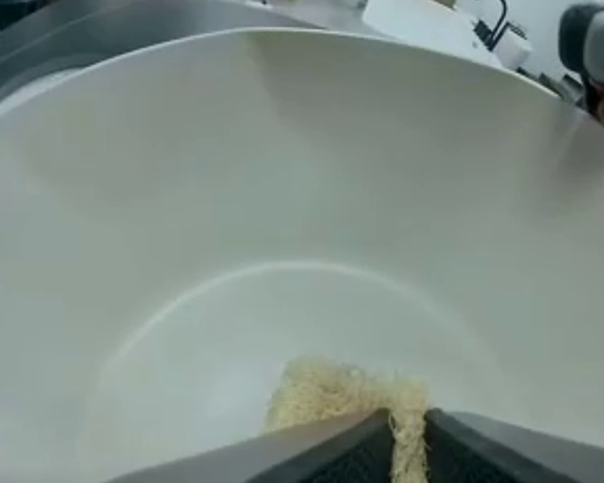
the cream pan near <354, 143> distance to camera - 145 mm.
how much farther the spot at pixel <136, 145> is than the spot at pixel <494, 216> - 21 mm.
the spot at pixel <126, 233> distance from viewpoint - 147 mm.
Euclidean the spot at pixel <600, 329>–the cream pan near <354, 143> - 144 mm.
